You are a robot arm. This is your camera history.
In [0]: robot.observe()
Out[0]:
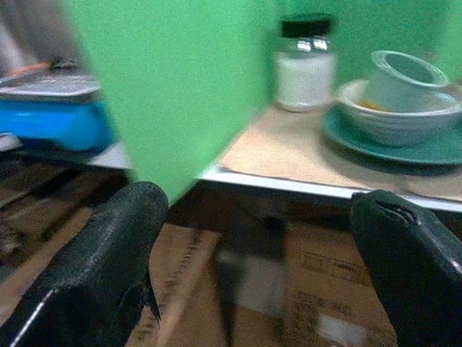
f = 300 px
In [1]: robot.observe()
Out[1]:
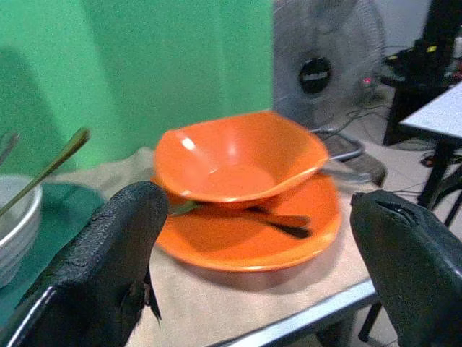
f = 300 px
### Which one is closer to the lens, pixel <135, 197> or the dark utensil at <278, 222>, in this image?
pixel <135, 197>

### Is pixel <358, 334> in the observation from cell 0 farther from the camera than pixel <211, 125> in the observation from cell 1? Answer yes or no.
Yes.

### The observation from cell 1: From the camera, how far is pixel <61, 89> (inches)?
14.7

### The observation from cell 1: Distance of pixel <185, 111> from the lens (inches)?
17.4

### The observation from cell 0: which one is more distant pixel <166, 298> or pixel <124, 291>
pixel <166, 298>

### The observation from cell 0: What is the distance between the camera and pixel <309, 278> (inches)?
24.7

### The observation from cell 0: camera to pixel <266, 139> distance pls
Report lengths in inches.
17.5

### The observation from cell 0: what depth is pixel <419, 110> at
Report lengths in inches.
13.7

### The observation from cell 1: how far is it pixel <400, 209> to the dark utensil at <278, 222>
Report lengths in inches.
8.2

